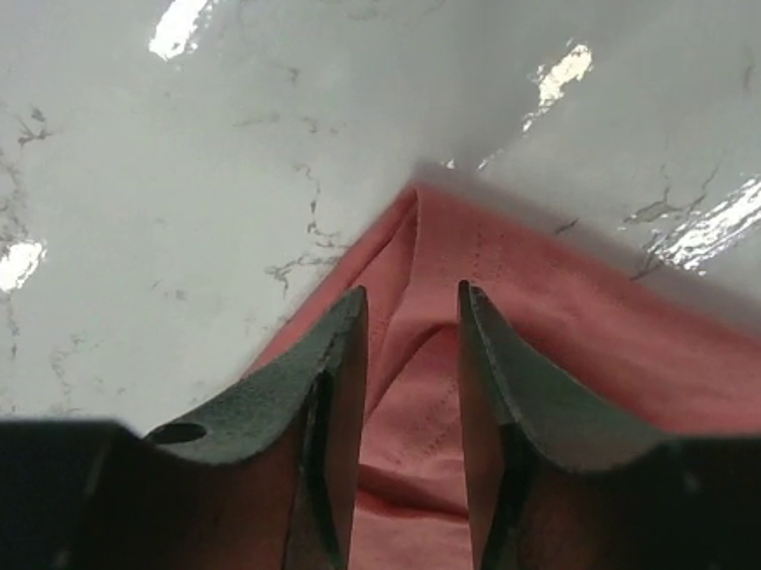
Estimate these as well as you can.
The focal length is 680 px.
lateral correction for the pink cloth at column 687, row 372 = Right.
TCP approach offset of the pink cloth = 12 mm.
